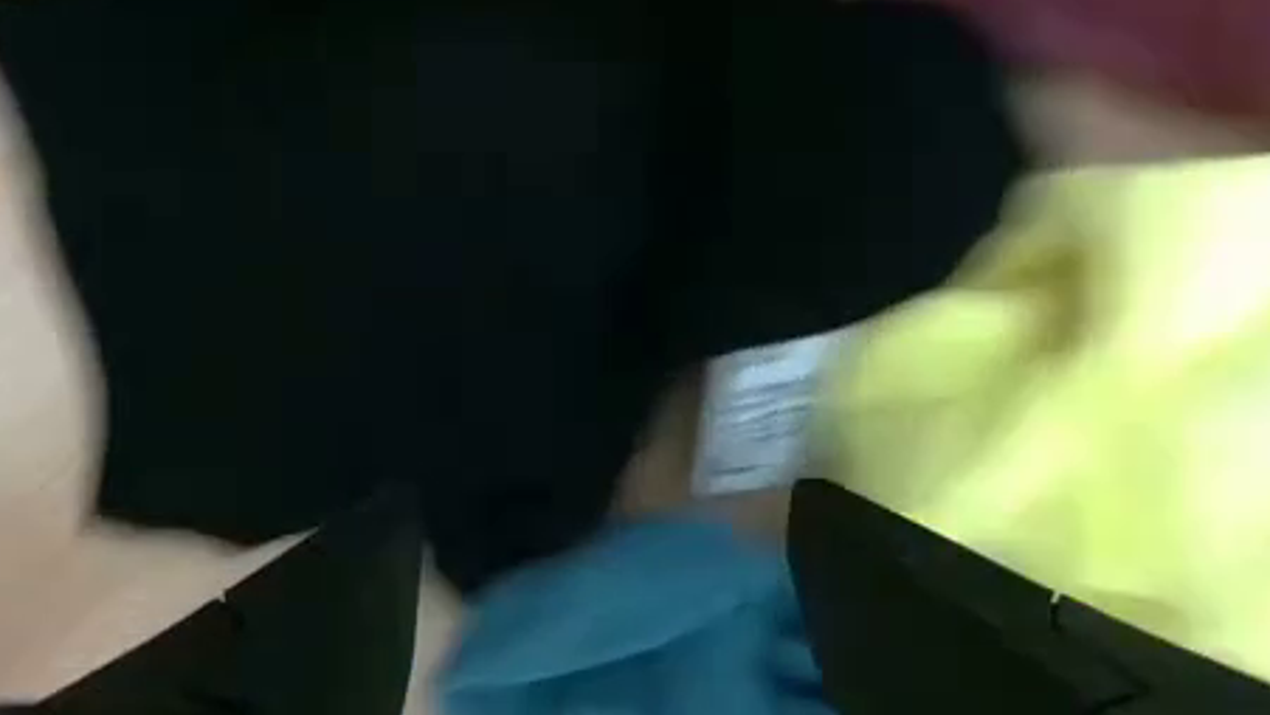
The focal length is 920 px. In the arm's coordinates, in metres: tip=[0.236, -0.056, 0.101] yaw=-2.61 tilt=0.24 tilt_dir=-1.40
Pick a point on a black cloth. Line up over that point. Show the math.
Black cloth: at (449, 232)
Where the gripper would land: (520, 381)
Error right in the image ≈ -0.016 m
Error up in the image ≈ 0.035 m
Image right, in the arm's axes = (cos(yaw), sin(yaw)) = (cos(-2.61), sin(-2.61)) = (-0.862, -0.507)
Image up, in the arm's axes = (-sin(yaw), cos(yaw)) = (0.507, -0.862)
Move = error right × image right + error up × image up = -0.016 × (-0.862, -0.507) + 0.035 × (0.507, -0.862) = (0.032, -0.022) m
New position = tip + move = (0.236, -0.056) + (0.032, -0.022) = (0.268, -0.078) m
Distance to move = √(0.032² + (-0.022)²) = 0.039 m
Lined up already (within 0.02 m)? 0.039 ≥ 0.02, so no
